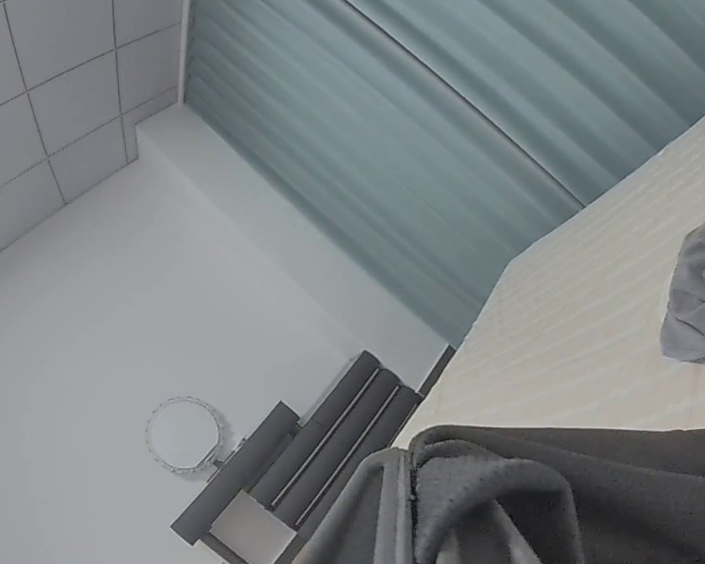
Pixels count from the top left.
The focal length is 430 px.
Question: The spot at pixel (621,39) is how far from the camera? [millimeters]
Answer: About 1213 mm

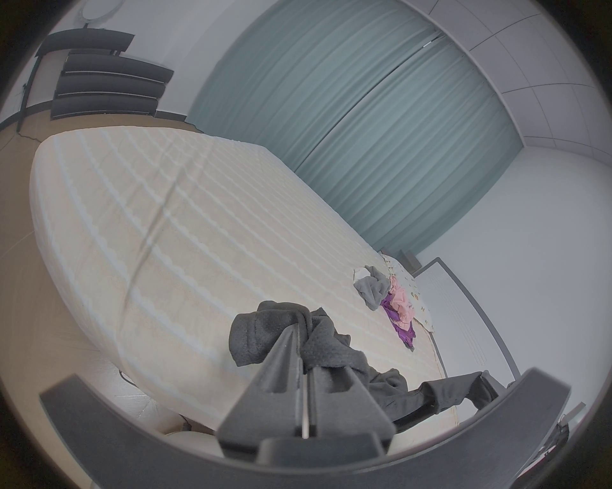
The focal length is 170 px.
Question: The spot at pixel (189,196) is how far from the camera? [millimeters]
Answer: About 348 mm

